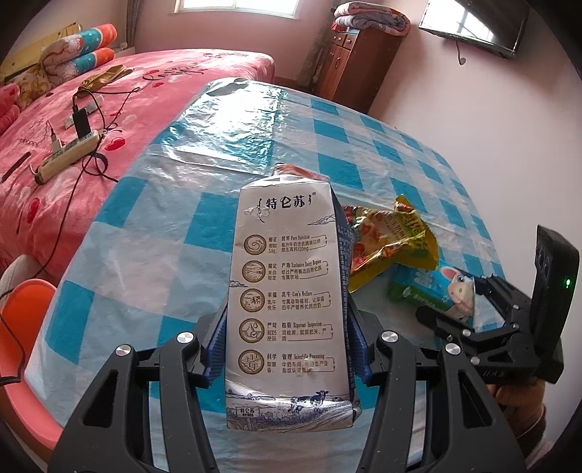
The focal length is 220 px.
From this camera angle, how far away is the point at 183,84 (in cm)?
56.2

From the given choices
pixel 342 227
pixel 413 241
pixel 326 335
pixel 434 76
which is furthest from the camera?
pixel 434 76

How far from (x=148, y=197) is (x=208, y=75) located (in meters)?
0.753

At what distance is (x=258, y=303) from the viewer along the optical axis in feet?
0.319

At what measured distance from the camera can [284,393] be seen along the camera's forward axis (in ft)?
0.249

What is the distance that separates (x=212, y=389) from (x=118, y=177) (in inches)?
14.34

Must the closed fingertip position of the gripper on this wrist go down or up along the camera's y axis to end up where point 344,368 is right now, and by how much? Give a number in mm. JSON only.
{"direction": "down", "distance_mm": 20}

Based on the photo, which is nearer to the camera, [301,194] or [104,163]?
[301,194]

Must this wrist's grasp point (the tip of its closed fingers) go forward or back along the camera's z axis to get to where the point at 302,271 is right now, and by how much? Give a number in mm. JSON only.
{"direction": "back", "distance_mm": 29}

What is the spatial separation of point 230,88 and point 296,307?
399 millimetres

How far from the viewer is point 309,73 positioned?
2003 mm

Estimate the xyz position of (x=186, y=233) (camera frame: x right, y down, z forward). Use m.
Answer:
(-0.077, -0.003, 0.158)

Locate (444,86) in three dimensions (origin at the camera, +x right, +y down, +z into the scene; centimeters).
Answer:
(73.5, -70.6, 66.3)

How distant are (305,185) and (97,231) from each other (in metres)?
0.166

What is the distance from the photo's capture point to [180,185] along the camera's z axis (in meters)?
0.183

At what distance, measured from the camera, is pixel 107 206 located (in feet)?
0.480

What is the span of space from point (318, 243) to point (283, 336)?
0.046 meters

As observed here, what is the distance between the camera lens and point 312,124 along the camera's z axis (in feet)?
1.054

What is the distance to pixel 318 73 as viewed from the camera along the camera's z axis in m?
1.939

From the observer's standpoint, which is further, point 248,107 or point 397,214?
point 248,107

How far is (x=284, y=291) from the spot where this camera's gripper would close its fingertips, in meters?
0.034

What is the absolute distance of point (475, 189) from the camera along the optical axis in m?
0.566

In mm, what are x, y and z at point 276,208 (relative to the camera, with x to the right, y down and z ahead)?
(-6, -16, 119)

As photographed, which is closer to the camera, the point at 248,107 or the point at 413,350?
the point at 413,350

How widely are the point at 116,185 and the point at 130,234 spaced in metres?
0.065

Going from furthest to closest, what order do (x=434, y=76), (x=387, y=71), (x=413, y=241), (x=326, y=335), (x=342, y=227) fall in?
(x=387, y=71) → (x=434, y=76) → (x=413, y=241) → (x=342, y=227) → (x=326, y=335)

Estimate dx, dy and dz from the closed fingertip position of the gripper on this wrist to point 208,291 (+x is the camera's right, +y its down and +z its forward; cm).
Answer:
(-5.3, 0.1, 0.9)
